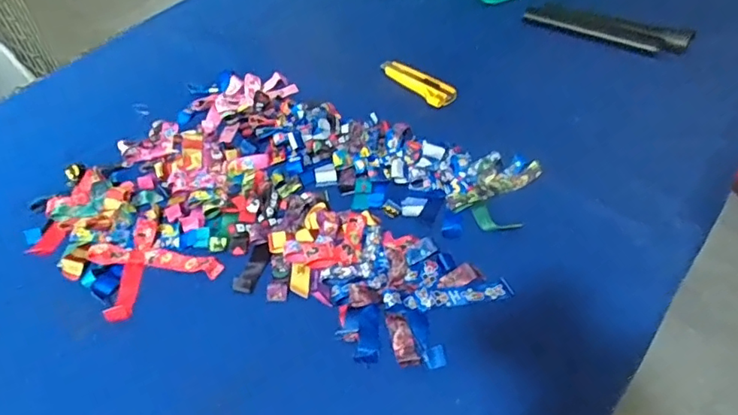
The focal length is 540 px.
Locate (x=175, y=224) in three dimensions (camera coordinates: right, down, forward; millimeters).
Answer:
(-232, 20, 644)

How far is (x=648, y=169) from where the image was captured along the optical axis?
0.611 metres

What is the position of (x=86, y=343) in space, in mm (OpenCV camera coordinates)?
(-289, 139, 550)

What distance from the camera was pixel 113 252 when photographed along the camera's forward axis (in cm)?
61.0

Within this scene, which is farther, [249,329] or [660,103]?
[660,103]

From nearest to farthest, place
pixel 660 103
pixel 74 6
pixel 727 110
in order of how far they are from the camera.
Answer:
pixel 727 110, pixel 660 103, pixel 74 6

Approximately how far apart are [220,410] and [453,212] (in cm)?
31.7

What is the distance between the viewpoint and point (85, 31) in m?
2.058

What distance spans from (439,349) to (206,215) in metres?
0.331

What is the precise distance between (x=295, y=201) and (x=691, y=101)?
0.556 m

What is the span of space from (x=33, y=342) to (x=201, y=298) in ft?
0.587

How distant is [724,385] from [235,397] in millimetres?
1165

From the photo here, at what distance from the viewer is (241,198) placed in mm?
643

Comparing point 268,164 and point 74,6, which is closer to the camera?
point 268,164

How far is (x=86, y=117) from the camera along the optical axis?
0.870 metres

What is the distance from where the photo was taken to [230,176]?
0.691m

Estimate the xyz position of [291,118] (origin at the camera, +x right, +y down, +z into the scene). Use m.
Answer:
(-0.110, -0.127, 0.764)

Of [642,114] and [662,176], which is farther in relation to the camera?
[642,114]

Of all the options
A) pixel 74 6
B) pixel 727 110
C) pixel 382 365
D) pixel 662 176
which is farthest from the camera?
pixel 74 6

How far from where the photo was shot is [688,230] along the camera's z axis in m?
0.571

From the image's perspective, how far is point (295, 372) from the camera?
49.7 cm

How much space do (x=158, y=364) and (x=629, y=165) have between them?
1.862 ft

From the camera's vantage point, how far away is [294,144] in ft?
2.327
